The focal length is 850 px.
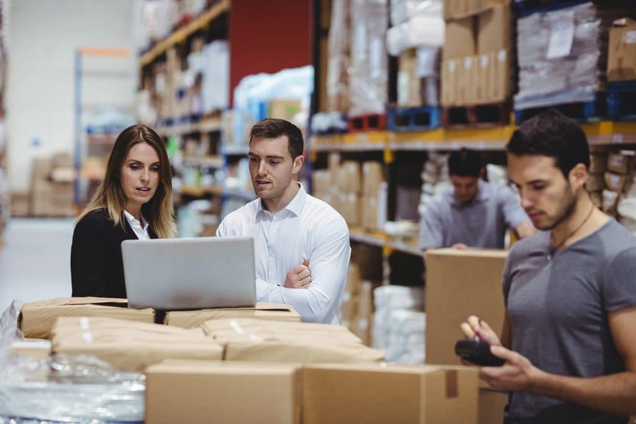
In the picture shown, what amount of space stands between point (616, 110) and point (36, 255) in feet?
37.9

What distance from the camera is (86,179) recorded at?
2223cm

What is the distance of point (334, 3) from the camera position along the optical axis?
303 inches

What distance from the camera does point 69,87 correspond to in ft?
72.8

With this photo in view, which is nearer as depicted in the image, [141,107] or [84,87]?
[141,107]

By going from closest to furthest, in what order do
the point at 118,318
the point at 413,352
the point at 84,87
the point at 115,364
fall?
the point at 115,364
the point at 118,318
the point at 413,352
the point at 84,87

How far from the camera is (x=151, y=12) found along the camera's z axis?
1692 centimetres

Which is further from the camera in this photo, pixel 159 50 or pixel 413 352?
pixel 159 50

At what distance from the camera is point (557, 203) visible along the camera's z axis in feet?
7.79

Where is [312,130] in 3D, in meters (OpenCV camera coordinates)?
(-0.06, -0.79, 8.29)

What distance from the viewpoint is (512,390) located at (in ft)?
7.65

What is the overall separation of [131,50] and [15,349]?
20.9 m

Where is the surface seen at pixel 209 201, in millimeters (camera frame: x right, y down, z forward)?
(-1690, -160, 13188)

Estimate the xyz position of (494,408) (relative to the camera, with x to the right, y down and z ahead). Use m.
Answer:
(0.71, 0.79, 3.39)

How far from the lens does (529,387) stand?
7.51 feet

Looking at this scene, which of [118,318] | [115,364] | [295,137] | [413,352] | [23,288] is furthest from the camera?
[23,288]

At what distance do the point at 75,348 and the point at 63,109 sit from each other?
21285 millimetres

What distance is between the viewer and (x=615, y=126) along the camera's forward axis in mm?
4152

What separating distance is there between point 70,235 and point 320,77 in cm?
1030

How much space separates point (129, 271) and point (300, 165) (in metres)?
1.40

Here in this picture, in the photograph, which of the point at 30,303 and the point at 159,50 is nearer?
the point at 30,303

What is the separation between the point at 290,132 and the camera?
362 cm

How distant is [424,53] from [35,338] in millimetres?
4226
